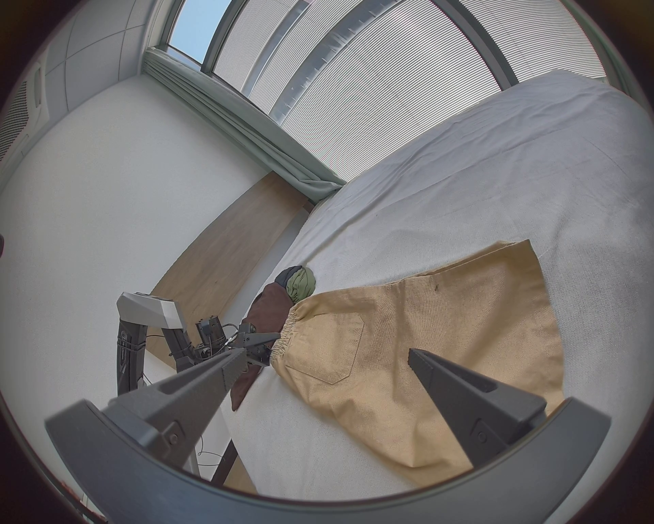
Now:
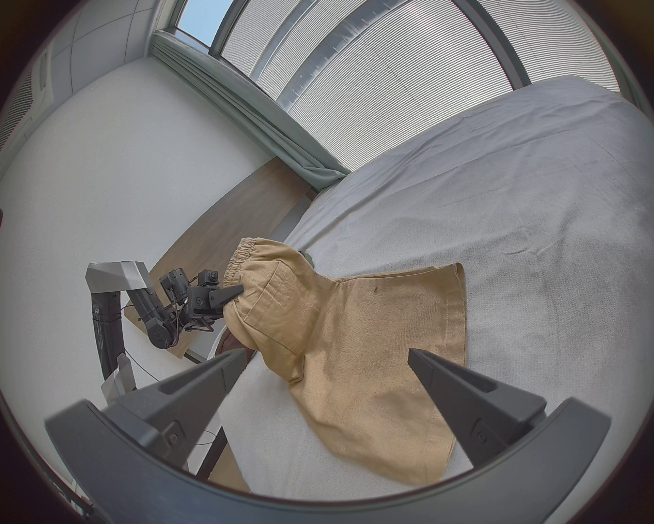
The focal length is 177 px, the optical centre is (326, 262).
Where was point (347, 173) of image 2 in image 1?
[343, 184]
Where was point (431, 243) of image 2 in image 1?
[428, 255]
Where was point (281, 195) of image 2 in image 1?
[279, 209]
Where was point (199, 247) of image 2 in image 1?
[200, 265]
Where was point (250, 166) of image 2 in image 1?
[247, 182]
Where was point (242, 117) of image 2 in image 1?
[237, 133]
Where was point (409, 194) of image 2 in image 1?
[405, 205]
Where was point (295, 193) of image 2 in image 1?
[293, 206]
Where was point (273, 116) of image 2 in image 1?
[267, 131]
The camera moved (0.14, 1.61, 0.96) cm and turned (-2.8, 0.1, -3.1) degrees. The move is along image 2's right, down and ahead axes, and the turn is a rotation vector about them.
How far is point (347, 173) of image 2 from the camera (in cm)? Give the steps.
Same point in image 1: (343, 184)
Lens distortion: small
With the camera's turn undone = (343, 184) rotated by (2.8, -0.1, 3.1) degrees = (348, 175)
Shift in y = 175 - 173 = 2 px, too small to triangulate
Depth by eye ≈ 122.1 cm
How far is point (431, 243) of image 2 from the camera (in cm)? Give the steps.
Same point in image 1: (428, 255)
Lens distortion: too large to triangulate
Depth by eye ≈ 26.7 cm
